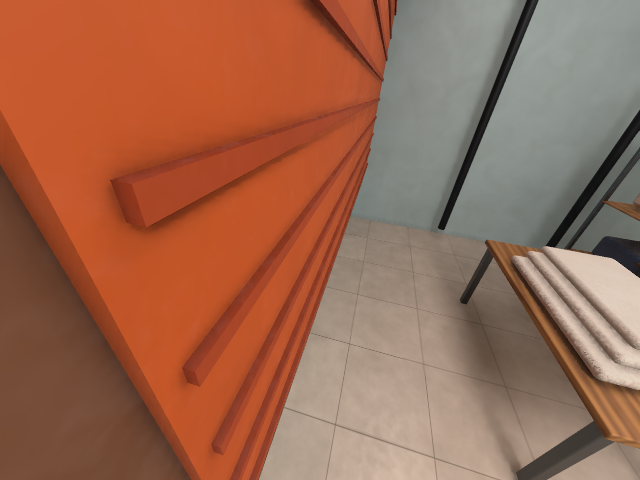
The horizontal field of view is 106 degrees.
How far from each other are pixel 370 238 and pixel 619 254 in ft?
8.134

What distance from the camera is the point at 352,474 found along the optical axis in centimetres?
134.8

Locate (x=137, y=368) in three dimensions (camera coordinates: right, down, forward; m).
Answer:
(-0.143, 0.101, 0.192)

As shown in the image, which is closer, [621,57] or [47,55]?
[47,55]

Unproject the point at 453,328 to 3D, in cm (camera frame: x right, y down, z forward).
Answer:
(124.2, 82.3, 226.9)

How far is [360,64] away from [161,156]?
1.048 meters

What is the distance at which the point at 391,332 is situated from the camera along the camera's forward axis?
217.2cm

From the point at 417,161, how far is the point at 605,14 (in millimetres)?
2054

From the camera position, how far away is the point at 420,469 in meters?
1.391

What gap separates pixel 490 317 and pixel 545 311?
3.355 ft

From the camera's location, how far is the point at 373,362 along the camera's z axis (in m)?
1.916

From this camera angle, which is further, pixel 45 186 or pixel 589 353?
pixel 589 353

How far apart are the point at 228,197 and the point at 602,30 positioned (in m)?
4.128

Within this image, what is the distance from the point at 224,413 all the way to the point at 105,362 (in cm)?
24.9

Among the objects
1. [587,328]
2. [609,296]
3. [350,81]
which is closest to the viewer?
[350,81]

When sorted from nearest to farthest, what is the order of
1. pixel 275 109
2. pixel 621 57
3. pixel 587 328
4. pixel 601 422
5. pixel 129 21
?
pixel 129 21, pixel 275 109, pixel 601 422, pixel 587 328, pixel 621 57

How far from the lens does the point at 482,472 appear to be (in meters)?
1.403

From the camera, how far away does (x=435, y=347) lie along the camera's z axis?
2079mm

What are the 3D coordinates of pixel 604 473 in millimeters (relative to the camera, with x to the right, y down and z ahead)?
(1688, 1385, 1447)

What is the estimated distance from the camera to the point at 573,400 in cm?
179.7

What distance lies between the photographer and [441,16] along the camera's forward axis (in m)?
2.639

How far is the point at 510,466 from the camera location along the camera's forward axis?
1.437 metres

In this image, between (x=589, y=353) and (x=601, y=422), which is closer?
(x=601, y=422)
